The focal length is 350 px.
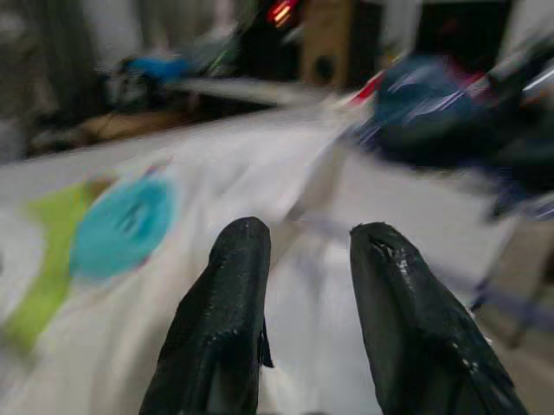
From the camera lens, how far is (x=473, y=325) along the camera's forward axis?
6.3 cm

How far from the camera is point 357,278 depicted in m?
0.09

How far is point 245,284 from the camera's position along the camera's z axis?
69 mm

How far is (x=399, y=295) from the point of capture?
67 millimetres

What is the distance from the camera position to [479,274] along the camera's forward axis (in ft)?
1.26

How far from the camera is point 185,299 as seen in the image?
6.9 centimetres

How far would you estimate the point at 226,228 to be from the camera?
0.09 metres

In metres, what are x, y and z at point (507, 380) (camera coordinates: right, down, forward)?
(0.039, 0.030, 0.059)

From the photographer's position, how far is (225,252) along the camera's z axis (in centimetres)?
7.7

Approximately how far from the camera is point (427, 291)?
0.07 metres
